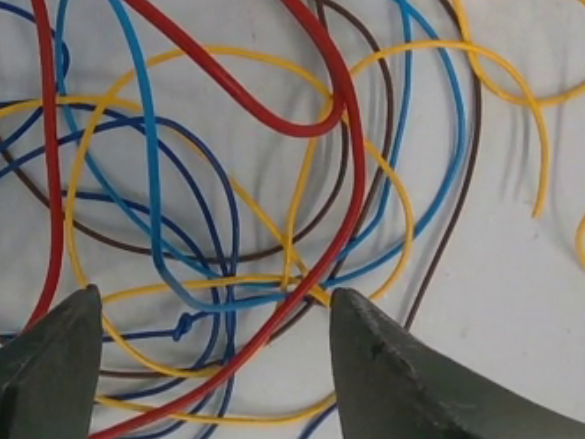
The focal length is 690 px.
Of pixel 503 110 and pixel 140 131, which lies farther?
pixel 503 110

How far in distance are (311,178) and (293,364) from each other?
0.06m

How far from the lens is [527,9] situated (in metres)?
0.21

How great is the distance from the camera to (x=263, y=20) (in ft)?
0.65

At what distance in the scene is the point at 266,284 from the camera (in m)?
0.20

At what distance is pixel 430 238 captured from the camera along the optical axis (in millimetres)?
218

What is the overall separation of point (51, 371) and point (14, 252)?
3.97 inches

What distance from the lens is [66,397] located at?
0.11m

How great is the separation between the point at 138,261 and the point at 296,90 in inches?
2.69

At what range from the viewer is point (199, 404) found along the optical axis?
0.21m

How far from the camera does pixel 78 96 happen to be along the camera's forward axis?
0.623 feet

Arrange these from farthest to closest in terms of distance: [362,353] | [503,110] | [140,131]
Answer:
1. [503,110]
2. [140,131]
3. [362,353]

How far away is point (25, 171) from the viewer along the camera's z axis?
19.1 centimetres

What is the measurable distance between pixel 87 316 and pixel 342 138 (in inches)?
3.92

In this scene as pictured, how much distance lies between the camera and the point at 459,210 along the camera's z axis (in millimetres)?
216

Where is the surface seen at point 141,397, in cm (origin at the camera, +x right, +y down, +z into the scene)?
(-4.6, 5.4, 20.6)

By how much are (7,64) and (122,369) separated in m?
0.10

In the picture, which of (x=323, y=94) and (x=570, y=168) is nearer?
(x=323, y=94)

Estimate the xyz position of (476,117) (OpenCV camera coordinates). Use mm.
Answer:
(55, -31, 214)

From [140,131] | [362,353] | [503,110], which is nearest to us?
[362,353]

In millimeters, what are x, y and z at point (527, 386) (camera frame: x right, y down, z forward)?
(76, 55, 232)

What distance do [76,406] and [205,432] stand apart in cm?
9.8
